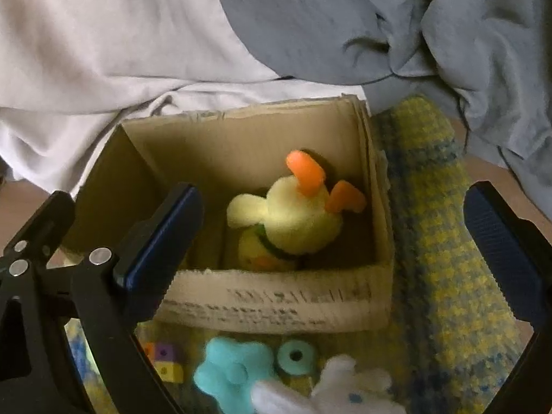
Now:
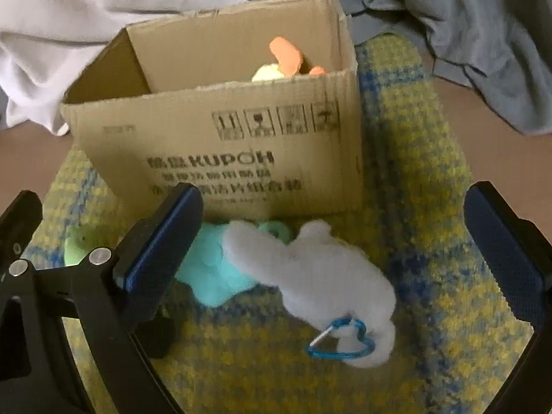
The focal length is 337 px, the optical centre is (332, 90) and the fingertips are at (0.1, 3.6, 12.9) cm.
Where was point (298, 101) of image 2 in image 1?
[325, 287]
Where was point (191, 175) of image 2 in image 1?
[209, 312]
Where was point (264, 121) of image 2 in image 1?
[286, 297]
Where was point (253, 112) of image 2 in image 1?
[273, 292]
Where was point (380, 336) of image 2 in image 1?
out of view
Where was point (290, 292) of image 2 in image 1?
out of view
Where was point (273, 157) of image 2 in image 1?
[297, 312]
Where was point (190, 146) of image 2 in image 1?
[207, 301]
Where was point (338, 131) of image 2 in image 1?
[368, 299]
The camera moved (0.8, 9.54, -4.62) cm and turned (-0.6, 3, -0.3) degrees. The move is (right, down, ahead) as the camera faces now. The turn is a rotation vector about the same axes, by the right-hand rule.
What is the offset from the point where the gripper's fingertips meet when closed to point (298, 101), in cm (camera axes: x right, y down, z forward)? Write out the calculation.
Same point in image 1: (325, 287)
Lens distortion: too large to triangulate
Depth ≈ 20.1 cm
Right of the camera = (x − centre x) × depth / focal length = (298 − 332) × 20.1 / 337 = -2.0 cm
Down from the camera = (y − centre y) × depth / focal length = (101 − 90) × 20.1 / 337 = 0.7 cm
From the fingertips = (right, down, depth) − fingertips = (-2.0, 0.7, 20.1) − (0.1, 3.6, 12.9) = (-2.1, -2.9, 7.2) cm
Between the fingers? no
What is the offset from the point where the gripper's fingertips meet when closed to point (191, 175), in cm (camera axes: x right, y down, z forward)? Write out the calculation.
Same point in image 1: (209, 312)
Lens distortion: too large to triangulate
Depth ≈ 23.8 cm
Right of the camera ≈ -10.9 cm
Down from the camera ≈ 6.5 cm
From the fingertips = (right, down, depth) − fingertips = (-10.9, 6.5, 23.8) − (0.1, 3.6, 12.9) = (-11.0, 2.9, 10.9) cm
Between the fingers? no
